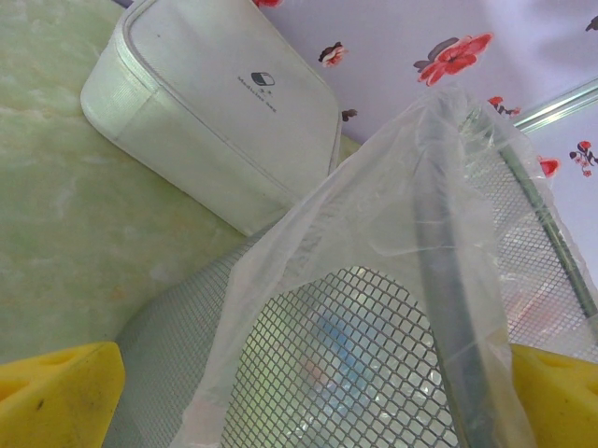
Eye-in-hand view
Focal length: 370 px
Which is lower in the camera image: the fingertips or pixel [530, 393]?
pixel [530, 393]

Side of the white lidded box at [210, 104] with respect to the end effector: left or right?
left

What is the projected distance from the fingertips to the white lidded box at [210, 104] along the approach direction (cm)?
about 27 cm

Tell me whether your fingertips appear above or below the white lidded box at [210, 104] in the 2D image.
below

